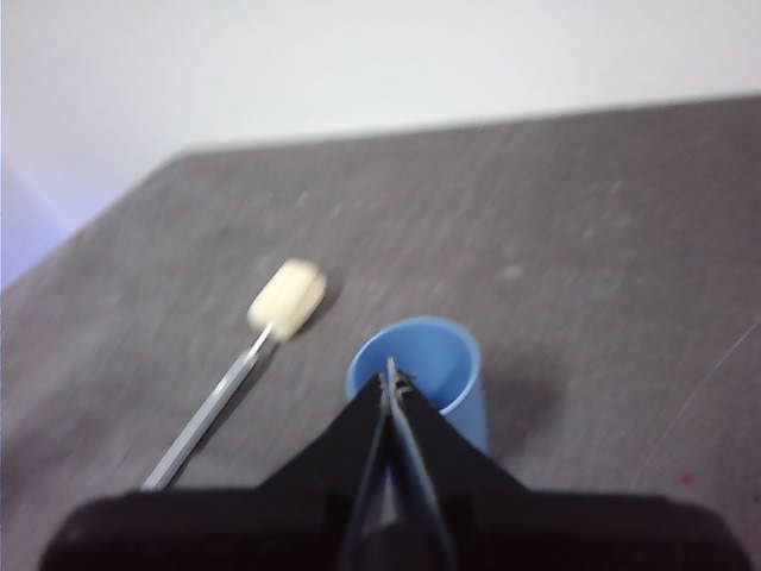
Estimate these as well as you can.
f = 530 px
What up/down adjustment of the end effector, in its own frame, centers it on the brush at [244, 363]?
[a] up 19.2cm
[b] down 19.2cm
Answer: [b]
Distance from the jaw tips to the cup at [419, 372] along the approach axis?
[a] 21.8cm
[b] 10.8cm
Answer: [a]
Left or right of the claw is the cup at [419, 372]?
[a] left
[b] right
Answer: [b]
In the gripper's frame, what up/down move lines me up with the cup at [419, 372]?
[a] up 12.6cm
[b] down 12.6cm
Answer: [b]
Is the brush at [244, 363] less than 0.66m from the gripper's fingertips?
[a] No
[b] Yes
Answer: [b]
